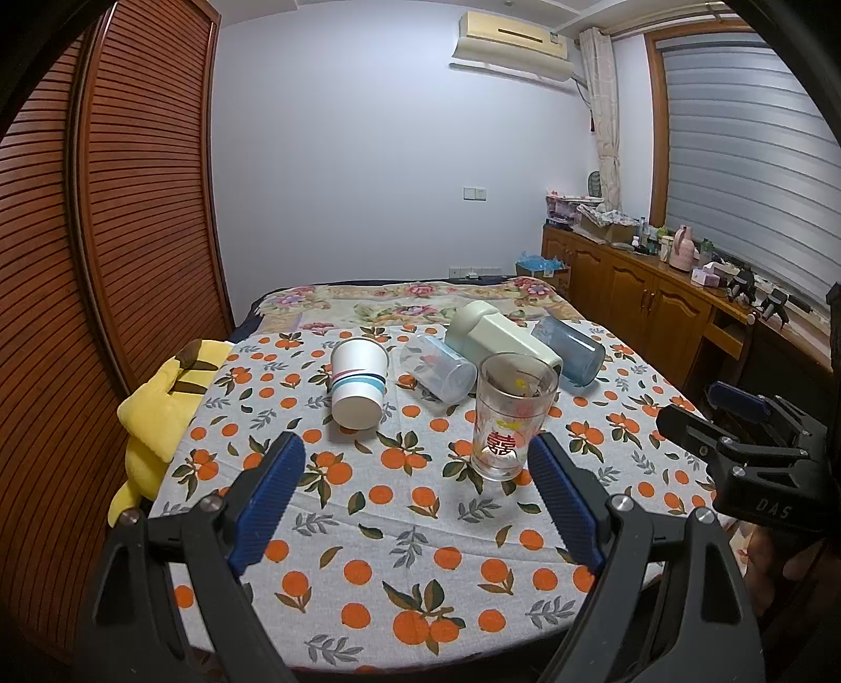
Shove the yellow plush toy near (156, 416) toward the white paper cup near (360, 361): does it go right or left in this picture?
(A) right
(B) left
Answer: A
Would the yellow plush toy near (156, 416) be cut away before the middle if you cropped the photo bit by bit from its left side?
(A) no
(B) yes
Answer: B
